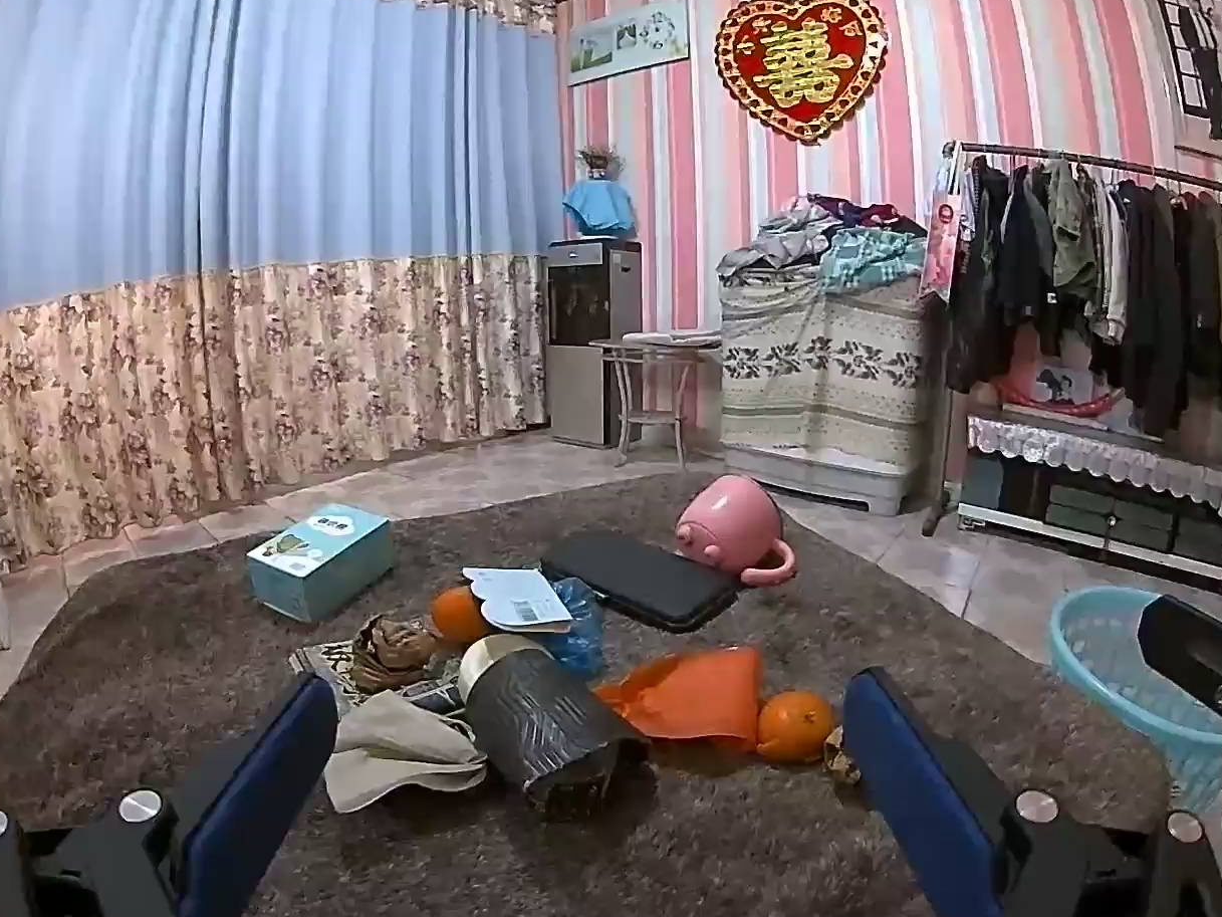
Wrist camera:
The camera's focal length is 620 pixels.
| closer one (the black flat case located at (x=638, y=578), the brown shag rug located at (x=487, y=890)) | brown shag rug |
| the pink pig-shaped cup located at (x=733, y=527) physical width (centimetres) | 10.3 |
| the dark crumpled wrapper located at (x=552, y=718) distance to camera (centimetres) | 26.6 |
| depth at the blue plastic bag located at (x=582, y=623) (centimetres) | 39.1 |
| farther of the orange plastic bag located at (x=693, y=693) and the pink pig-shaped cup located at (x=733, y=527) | pink pig-shaped cup |
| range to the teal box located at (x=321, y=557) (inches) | 17.8 |
